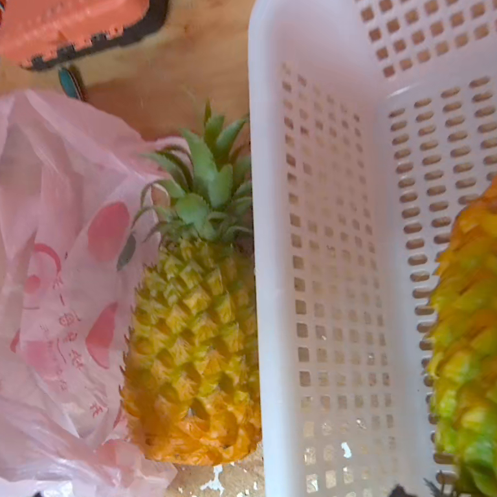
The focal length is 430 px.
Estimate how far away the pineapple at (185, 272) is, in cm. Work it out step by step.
Actual size ≈ 19.0 cm
Opposite edges: (181, 148), (193, 465)
Apparent size = √((193 - 181)² + (465 - 148)²) = 317 px
Depth = focal length · actual size / apparent size = 430 · 19.0 / 317 = 25.8 cm
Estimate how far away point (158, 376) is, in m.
0.252
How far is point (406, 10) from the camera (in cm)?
24.8
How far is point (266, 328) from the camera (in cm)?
20.1
